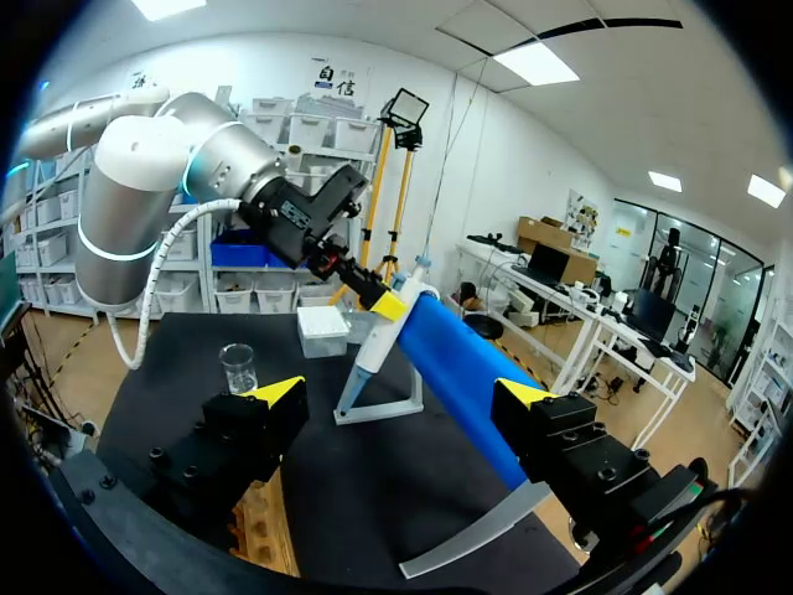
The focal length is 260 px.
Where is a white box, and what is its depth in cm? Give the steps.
Pixel: (324, 331)
Edges: (299, 333), (349, 330)
Apparent size = sqrt((349 - 299)^2 + (333 - 330)^2) = 50 px
Physical size: about 11.0 cm
Distance from the camera = focal length * physical size / apparent size = 260 * 11.0 / 50 = 57.2 cm
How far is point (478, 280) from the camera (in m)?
3.139
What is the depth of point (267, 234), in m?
0.218
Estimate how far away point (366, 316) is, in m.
0.718
